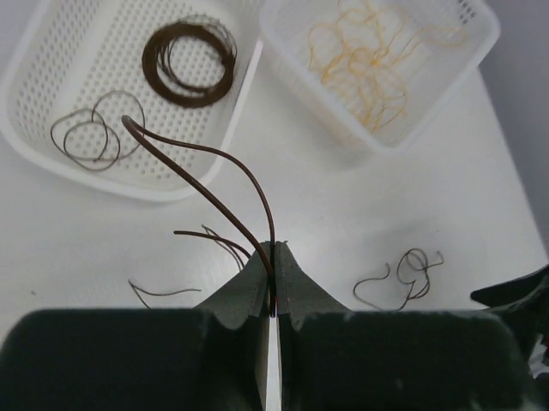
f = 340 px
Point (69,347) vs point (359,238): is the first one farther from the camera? No
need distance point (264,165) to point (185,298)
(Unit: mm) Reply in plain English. Straight line: 215 millimetres.
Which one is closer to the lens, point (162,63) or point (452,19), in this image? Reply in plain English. That would be point (162,63).
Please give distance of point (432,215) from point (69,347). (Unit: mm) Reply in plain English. roughly 604 millimetres
